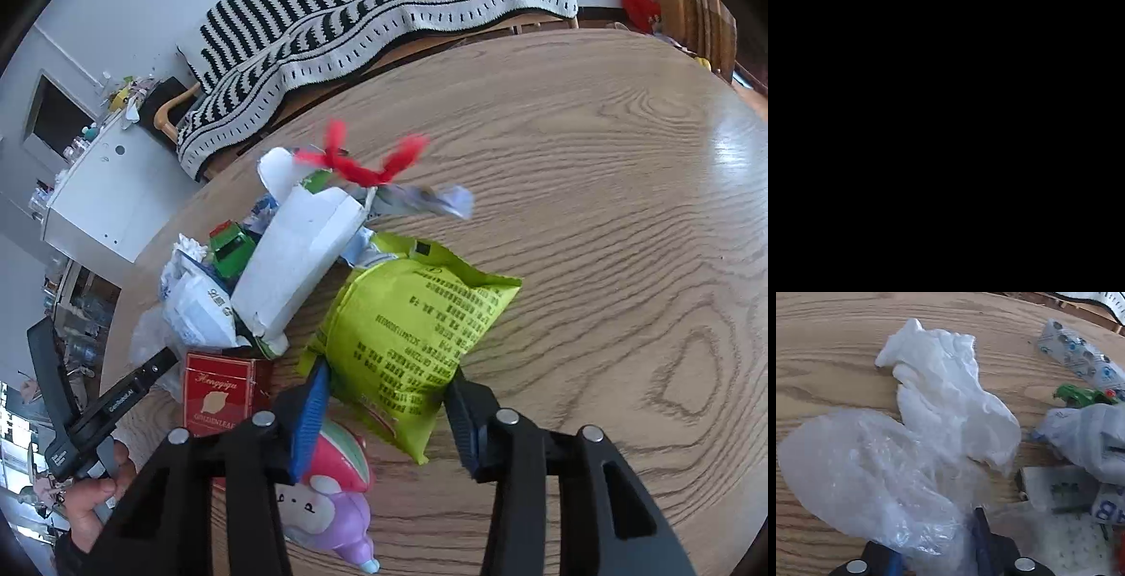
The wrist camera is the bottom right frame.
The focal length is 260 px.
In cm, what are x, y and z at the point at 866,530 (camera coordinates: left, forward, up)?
(3.2, 9.0, -3.6)

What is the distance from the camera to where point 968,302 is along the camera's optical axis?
11.30 inches

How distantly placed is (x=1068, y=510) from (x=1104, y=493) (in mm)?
24

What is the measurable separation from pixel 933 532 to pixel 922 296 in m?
0.273

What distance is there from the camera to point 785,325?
21.3cm

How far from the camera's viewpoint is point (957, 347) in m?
0.163

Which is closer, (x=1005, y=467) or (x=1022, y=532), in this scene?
(x=1022, y=532)

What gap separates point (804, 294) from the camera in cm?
25.5

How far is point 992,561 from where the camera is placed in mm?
80

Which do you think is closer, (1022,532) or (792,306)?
(1022,532)

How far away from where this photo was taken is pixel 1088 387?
9.15 inches

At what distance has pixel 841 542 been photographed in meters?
0.113

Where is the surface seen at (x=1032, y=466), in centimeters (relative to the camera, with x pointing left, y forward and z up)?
(-4.8, 14.6, -1.9)

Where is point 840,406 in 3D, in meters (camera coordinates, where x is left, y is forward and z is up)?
(0.073, 0.163, 0.019)

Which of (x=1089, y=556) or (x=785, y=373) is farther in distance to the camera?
(x=785, y=373)

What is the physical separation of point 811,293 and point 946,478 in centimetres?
29.5

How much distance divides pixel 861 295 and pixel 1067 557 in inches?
12.47

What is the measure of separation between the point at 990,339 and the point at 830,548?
0.727 feet

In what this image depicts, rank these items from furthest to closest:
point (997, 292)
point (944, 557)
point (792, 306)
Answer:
point (997, 292) > point (792, 306) > point (944, 557)

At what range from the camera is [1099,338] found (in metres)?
0.320

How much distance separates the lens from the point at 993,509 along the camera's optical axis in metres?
0.133

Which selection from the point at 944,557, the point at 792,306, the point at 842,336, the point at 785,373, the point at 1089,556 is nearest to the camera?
the point at 944,557

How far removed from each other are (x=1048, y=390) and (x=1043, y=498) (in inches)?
4.42
